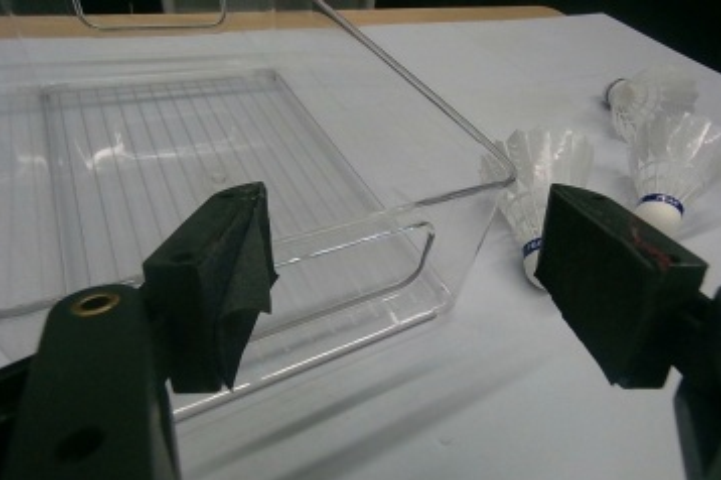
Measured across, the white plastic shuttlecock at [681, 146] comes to 69 mm.
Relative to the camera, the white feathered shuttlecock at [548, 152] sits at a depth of 225 mm.
